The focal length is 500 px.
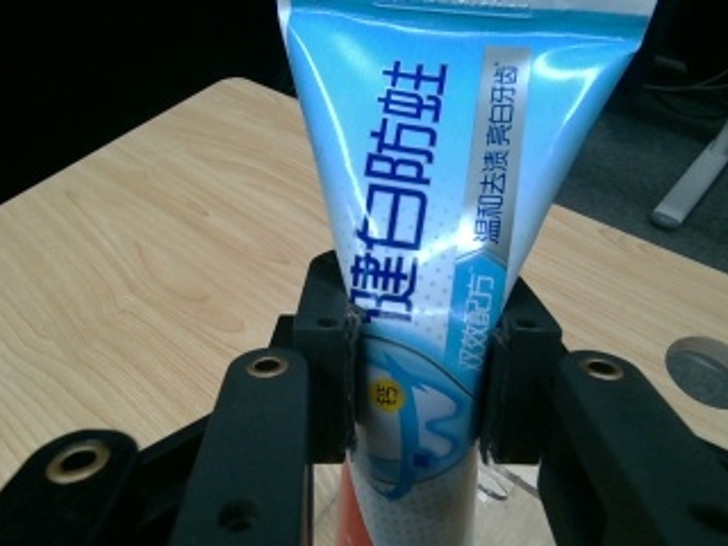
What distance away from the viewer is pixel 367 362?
8.4 cm

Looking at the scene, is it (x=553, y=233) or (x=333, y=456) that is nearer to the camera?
(x=333, y=456)

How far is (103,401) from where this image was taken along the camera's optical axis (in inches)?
12.33

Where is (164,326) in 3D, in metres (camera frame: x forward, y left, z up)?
(0.347, 0.140, -0.038)

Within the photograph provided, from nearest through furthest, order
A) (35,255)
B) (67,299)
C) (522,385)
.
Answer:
(522,385), (67,299), (35,255)

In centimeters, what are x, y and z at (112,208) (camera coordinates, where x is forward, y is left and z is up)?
(43.7, 22.2, 5.7)

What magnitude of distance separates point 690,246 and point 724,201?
8.22 inches

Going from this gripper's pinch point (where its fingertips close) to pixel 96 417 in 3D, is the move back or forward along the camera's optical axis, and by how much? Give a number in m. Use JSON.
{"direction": "forward", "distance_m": 0.194}

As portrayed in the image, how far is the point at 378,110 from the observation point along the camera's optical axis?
8.4 cm

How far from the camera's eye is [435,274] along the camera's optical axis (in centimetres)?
8.2

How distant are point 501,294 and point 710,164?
155.4cm

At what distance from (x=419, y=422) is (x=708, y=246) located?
4.461 ft

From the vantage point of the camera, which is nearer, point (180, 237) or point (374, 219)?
point (374, 219)

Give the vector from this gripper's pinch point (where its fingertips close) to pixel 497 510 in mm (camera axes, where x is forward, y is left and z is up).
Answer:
(141, -59, -116)

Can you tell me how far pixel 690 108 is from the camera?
1525 millimetres

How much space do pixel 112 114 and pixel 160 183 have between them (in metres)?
0.310

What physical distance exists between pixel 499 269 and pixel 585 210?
52.39 inches

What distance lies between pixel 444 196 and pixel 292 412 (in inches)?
1.68

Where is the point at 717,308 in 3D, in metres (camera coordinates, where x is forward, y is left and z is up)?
(0.322, -0.233, -0.023)

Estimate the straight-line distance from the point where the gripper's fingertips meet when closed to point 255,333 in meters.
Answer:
0.242

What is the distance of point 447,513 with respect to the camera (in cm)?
9.0

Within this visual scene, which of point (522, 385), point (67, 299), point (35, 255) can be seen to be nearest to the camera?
point (522, 385)

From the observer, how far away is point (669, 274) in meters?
0.343

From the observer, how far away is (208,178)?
45.3 cm

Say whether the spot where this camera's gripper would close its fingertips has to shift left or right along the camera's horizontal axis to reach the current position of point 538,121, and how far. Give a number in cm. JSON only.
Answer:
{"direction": "right", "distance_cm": 2.0}

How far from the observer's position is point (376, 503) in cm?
9.0

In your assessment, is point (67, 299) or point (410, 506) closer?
point (410, 506)
